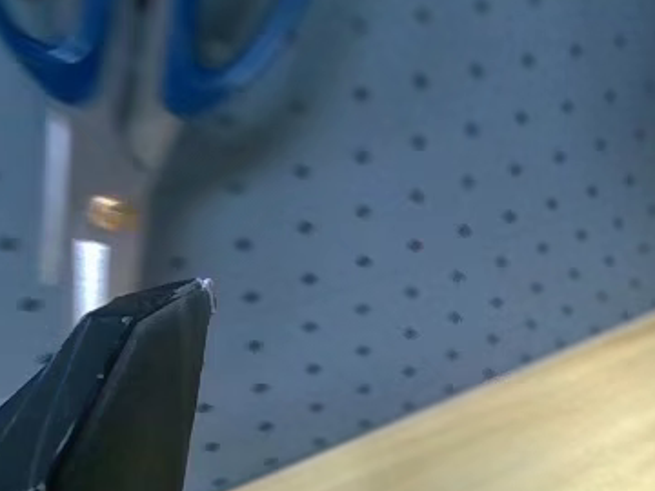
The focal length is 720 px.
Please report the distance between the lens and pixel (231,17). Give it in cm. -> 21.6 centimetres.
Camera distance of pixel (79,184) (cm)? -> 19.2 centimetres.
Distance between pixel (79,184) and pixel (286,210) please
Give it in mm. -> 85 millimetres.
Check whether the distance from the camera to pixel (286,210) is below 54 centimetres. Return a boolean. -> True
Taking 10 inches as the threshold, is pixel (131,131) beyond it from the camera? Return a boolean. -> False
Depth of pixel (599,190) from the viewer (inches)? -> 12.9 inches.
